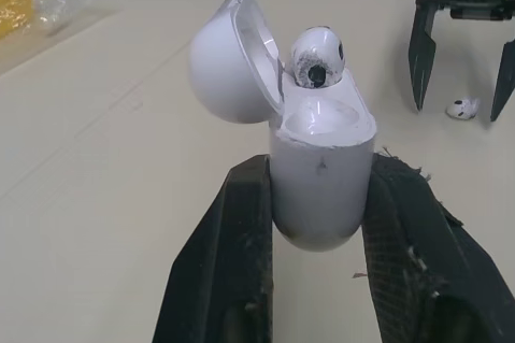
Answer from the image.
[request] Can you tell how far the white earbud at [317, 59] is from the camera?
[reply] Somewhere near 8.2 cm.
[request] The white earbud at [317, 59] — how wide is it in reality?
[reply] That'd be about 1.0 cm.
